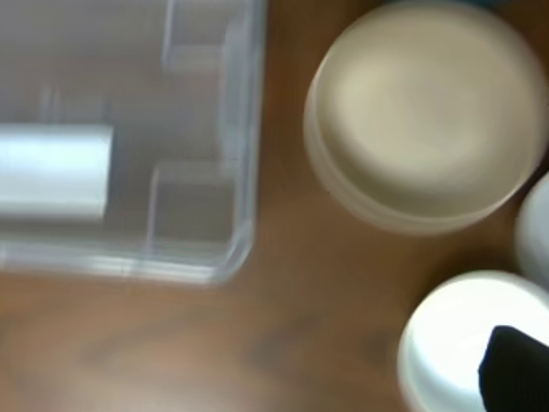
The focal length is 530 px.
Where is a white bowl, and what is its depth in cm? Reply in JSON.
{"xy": [427, 103], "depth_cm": 44.2}
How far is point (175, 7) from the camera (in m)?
0.477
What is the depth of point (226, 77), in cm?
46.5
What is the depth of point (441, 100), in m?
0.442
